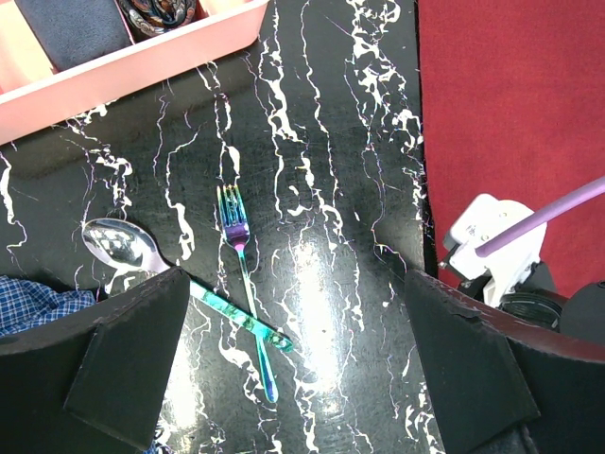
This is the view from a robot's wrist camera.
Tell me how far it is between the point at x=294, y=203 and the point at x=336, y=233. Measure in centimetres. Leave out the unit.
5.1
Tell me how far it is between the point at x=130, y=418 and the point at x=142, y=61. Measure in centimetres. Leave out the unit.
26.6
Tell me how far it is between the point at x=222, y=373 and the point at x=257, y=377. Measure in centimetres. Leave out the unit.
3.4
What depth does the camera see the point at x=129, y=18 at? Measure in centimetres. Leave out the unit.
26.9
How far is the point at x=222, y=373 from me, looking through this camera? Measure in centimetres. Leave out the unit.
34.9
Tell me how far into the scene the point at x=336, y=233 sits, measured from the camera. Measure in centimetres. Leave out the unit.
37.0
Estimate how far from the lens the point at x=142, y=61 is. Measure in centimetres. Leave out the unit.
27.9
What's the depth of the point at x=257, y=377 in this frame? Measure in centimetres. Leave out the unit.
35.5
